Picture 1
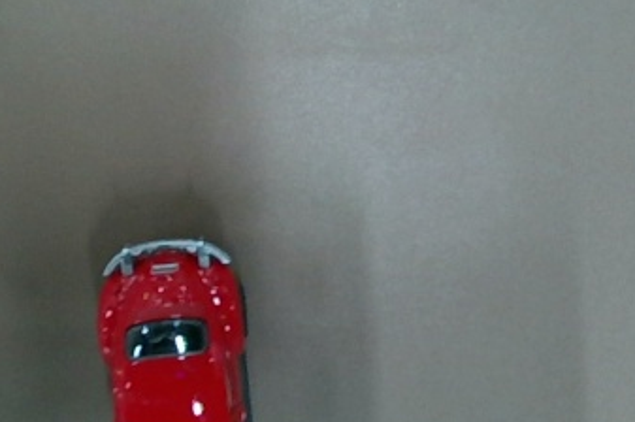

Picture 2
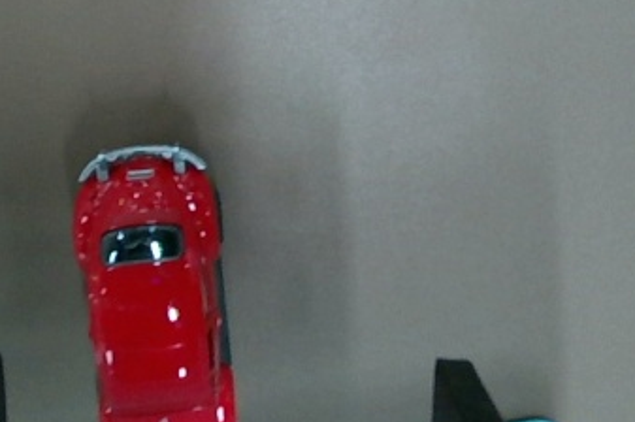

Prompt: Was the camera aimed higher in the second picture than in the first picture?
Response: No

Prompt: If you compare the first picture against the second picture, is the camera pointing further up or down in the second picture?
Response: Down

